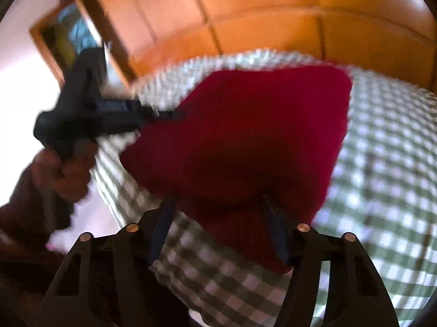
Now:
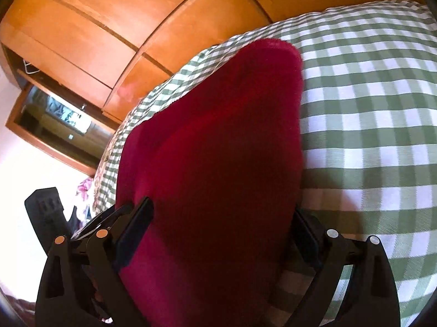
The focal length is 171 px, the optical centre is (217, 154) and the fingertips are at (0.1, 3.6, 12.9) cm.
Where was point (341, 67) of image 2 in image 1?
[365, 123]
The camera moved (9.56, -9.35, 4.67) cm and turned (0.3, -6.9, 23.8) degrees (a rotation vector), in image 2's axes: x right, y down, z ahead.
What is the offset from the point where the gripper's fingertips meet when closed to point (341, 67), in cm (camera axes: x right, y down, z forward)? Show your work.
Same point in image 1: (365, 123)
Lens distortion: too large to triangulate
Estimated depth ≈ 11.2 cm
Right of the camera ≈ 11.6 cm
Down from the camera ≈ -8.2 cm
Offset = (right, down, depth) - fingertips = (11.6, -8.2, 11.2) - (0.1, 3.6, 12.9) = (11.5, -11.8, -1.7) cm
Between the fingers? no
